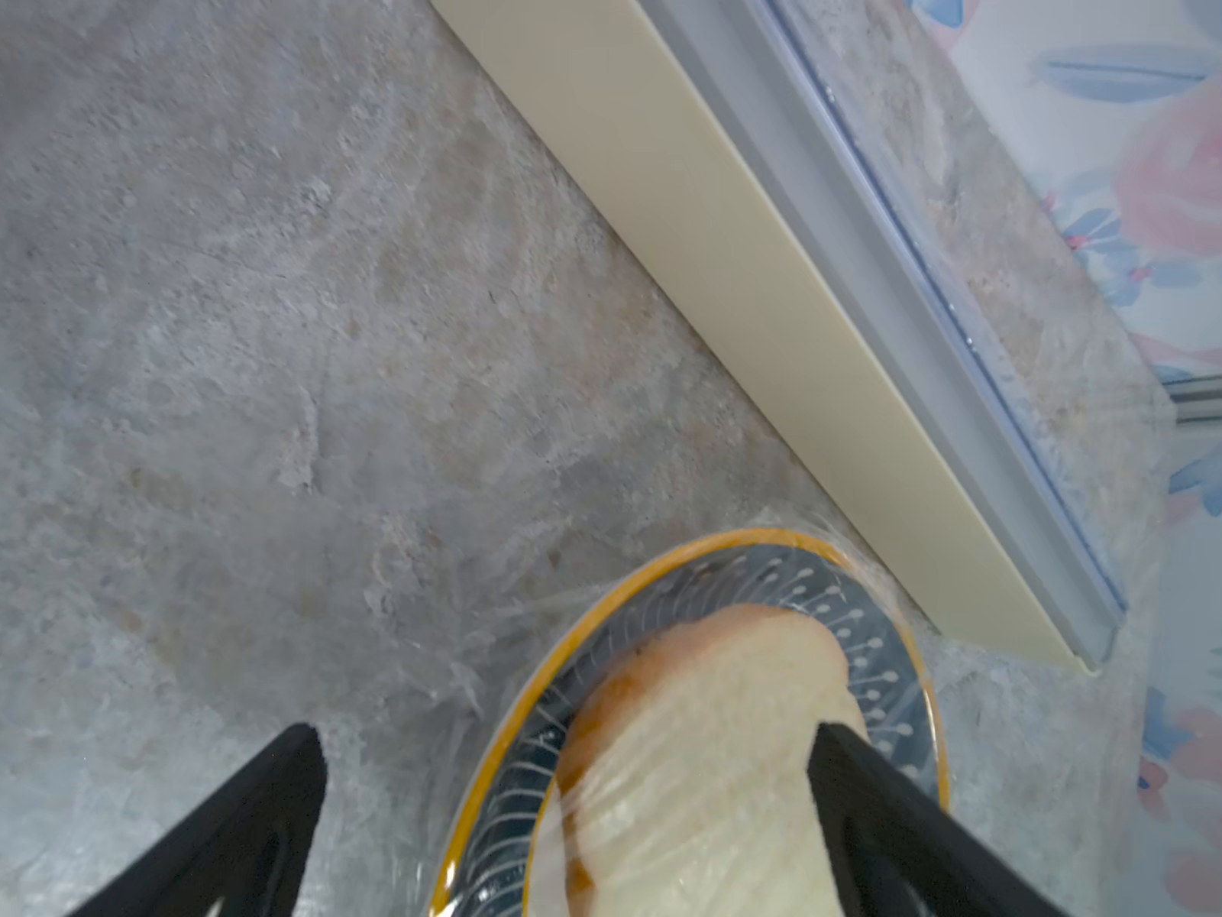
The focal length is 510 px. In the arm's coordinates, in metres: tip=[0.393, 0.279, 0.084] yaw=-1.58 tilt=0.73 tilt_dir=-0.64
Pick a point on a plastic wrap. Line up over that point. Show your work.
Plastic wrap: at (509, 867)
Going straight down, the gripper lands at: (469, 653)
Offset right in the image ≈ 0.002 m
Offset up in the image ≈ -0.042 m
Image right, in the arm's axes = (cos(yaw), sin(yaw)) = (cos(-1.58), sin(-1.58)) = (-0.009, -1.000)
Image up, in the arm's axes = (-sin(yaw), cos(yaw)) = (1.000, -0.009)
Move = offset right × image right + offset up × image up = 0.002 × (-0.009, -1.000) + (-0.042) × (1.000, -0.009) = (-0.042, -0.002) m
Goal = tip + move = (0.393, 0.279) + (-0.042, -0.002) = (0.351, 0.277) m
Distance to move = √((-0.042)² + (-0.002)²) = 0.042 m
Lined up before moving (within 0.02 m)? 0.042 ≥ 0.02, so no
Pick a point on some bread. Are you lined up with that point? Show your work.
Bread: at (693, 832)
Going straight down, the gripper lands at: (469, 653)
Offset right in the image ≈ 0.052 m
Offset up in the image ≈ -0.042 m
Image right, in the arm's axes = (cos(yaw), sin(yaw)) = (cos(-1.58), sin(-1.58)) = (-0.009, -1.000)
Image up, in the arm's axes = (-sin(yaw), cos(yaw)) = (1.000, -0.009)
Move = offset right × image right + offset up × image up = 0.052 × (-0.009, -1.000) + (-0.042) × (1.000, -0.009) = (-0.042, -0.052) m
Goal = tip + move = (0.393, 0.279) + (-0.042, -0.052) = (0.351, 0.227) m
Distance to move = √((-0.042)² + (-0.052)²) = 0.067 m
Lined up (within 0.02 m)? 0.067 ≥ 0.02, so no
